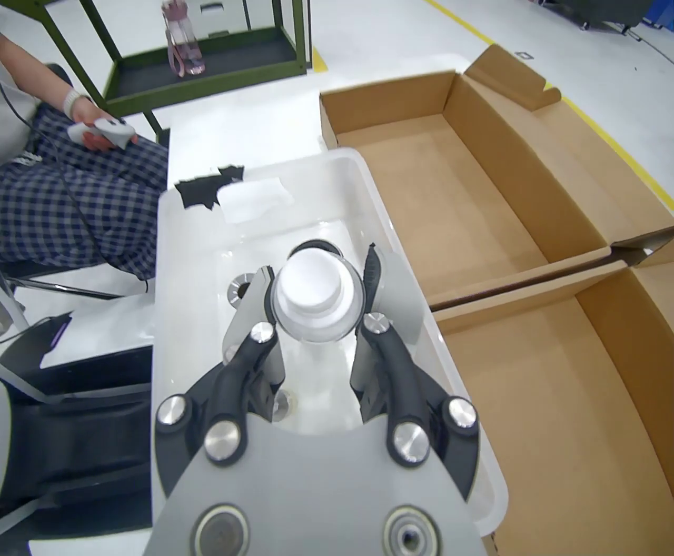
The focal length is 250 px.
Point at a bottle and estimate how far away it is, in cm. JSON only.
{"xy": [183, 47], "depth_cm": 80.7}
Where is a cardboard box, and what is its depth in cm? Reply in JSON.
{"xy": [525, 228], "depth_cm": 30.2}
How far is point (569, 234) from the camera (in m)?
0.25
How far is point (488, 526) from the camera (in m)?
0.12
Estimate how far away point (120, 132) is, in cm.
48.3
